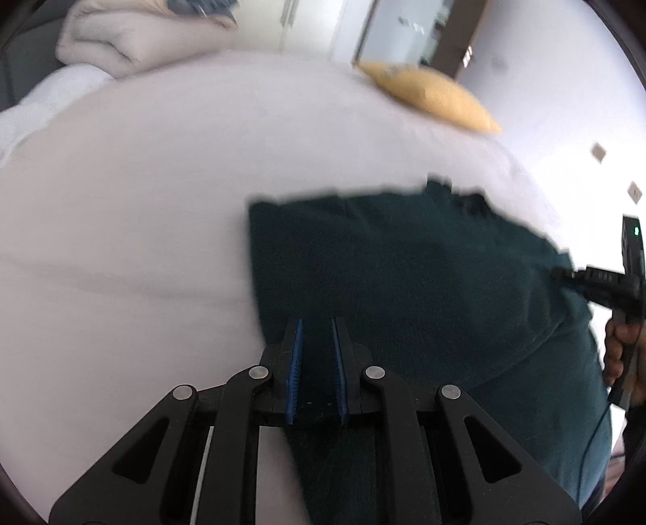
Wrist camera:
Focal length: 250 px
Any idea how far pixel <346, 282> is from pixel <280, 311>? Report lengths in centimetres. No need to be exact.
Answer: 5 cm
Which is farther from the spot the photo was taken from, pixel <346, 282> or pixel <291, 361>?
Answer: pixel <346, 282>
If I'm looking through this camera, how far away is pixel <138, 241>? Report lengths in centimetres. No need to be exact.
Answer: 19 cm
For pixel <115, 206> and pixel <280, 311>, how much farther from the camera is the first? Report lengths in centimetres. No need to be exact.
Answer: 3 cm
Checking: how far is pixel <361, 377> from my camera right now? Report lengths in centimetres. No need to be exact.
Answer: 8 cm
